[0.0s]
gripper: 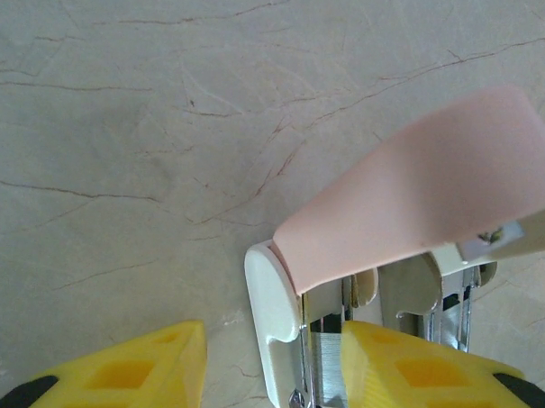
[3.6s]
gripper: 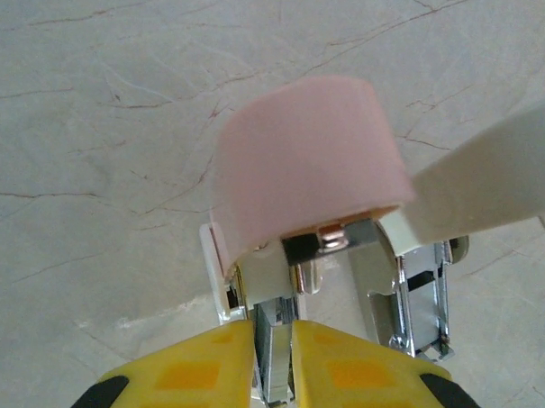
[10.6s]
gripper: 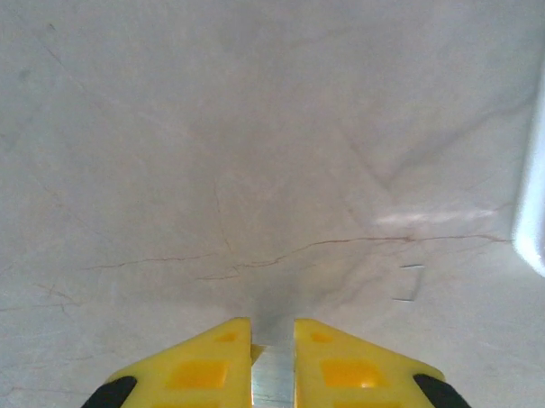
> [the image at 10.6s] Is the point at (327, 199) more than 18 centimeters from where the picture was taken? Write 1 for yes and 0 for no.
0
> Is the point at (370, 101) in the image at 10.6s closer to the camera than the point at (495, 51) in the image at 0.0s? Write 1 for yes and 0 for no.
1
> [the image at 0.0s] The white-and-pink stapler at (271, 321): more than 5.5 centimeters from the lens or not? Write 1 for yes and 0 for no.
1
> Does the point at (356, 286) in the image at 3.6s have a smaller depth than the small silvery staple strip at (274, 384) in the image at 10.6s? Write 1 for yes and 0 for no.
0
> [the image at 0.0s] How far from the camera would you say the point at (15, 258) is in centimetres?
7.9 centimeters
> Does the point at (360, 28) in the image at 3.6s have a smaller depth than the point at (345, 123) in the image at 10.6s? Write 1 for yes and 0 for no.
0
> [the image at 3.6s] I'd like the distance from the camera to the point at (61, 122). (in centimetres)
8.7 centimeters
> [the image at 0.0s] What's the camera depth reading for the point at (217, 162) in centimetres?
9.5 centimeters
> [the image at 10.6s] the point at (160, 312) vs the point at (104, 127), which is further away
The point at (160, 312)
